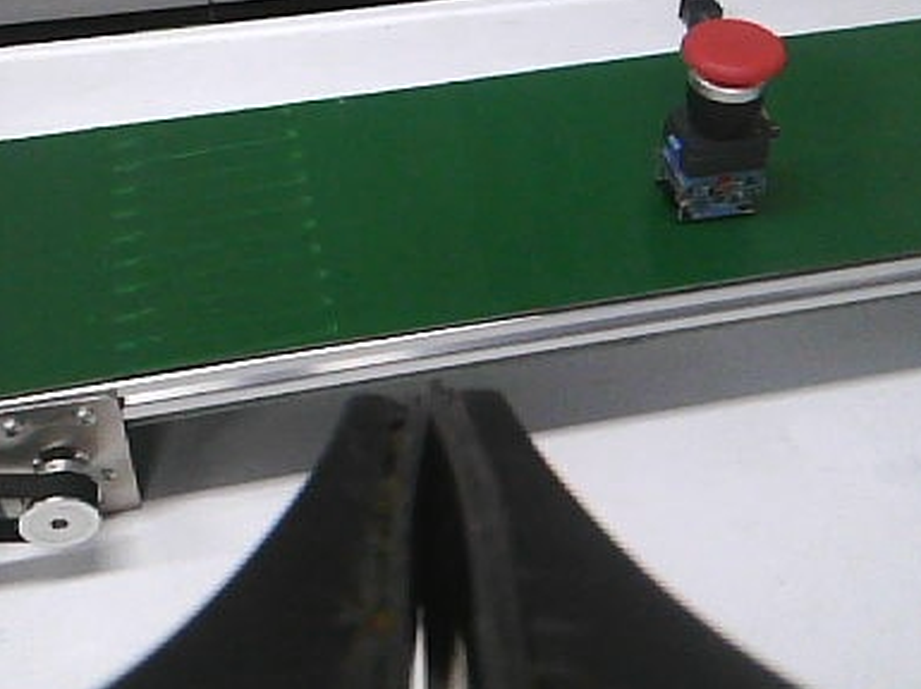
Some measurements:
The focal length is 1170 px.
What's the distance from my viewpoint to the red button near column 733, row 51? 42.7 cm
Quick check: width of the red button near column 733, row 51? 3.6 cm
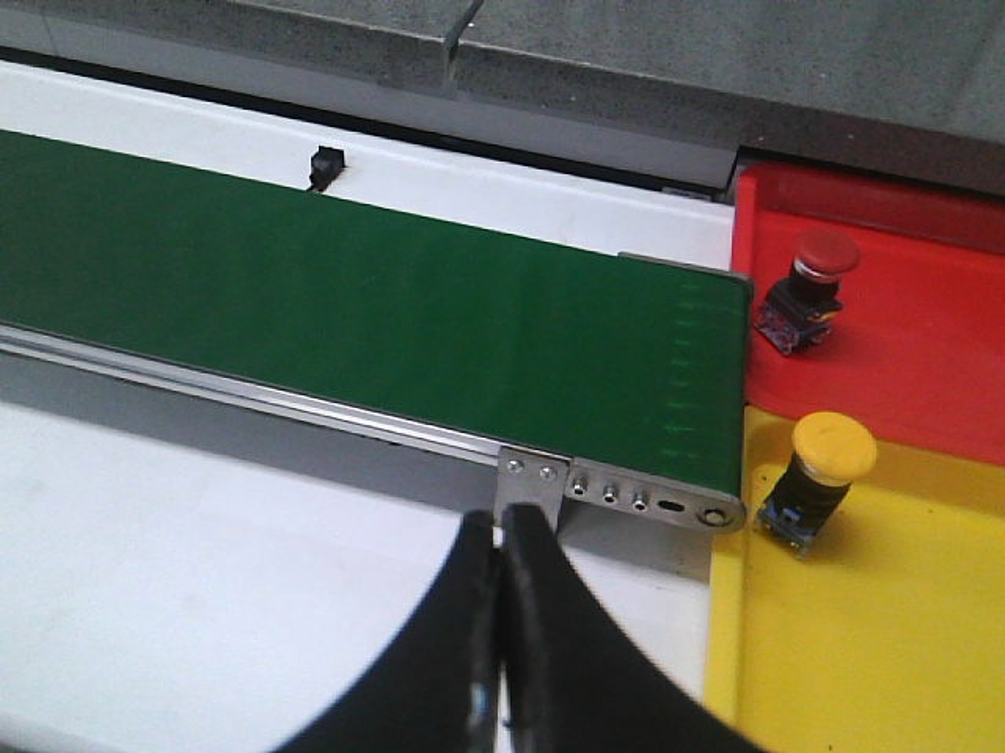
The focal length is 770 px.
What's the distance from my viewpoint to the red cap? 44.9 cm
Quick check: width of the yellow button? 3.5 cm
